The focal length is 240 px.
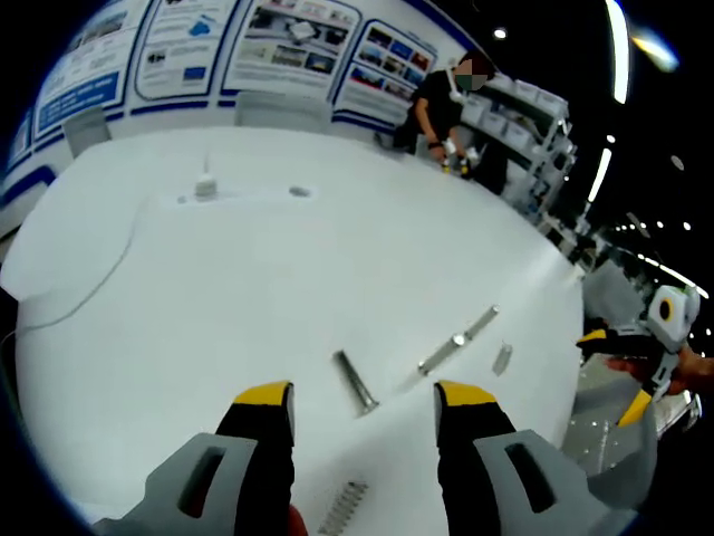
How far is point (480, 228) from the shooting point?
0.65 meters

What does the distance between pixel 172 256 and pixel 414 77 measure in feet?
9.01

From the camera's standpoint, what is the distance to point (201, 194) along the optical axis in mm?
274

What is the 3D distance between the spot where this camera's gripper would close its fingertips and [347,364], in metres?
0.08

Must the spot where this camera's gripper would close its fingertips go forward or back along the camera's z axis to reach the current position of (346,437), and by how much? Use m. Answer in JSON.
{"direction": "forward", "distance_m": 0.035}

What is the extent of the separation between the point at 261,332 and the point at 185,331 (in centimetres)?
7.2

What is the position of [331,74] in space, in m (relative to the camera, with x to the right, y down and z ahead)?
(-0.251, -1.726, 1.504)

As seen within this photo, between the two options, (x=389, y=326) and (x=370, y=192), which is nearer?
(x=389, y=326)

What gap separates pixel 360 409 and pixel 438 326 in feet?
0.49

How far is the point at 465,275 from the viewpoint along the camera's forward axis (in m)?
0.40

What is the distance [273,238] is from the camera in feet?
0.95

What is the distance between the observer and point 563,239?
3.84 meters

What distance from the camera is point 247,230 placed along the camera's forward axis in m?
0.28

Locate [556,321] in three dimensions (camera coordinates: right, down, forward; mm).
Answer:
(475, 115, 423)

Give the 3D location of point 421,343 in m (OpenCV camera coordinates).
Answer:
(0.066, 0.077, 0.248)

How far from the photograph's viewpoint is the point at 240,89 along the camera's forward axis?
4.070ft

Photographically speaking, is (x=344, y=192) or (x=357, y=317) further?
(x=344, y=192)

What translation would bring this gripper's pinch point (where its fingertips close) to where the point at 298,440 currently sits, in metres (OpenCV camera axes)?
(-0.049, 0.063, 0.022)

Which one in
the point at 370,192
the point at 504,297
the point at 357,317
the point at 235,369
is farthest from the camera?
the point at 370,192

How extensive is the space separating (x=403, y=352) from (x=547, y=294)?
1.826ft

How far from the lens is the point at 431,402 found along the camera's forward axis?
7.71 inches

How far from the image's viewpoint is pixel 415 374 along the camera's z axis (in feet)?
0.71

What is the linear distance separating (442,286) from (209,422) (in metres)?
0.33

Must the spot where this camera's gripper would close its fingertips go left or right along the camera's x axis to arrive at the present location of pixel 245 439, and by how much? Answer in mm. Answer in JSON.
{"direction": "left", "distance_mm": 39}

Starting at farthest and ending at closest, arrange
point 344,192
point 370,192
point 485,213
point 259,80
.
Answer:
point 259,80
point 485,213
point 370,192
point 344,192

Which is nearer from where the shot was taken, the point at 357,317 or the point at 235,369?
the point at 235,369

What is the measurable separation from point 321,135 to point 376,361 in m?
0.95
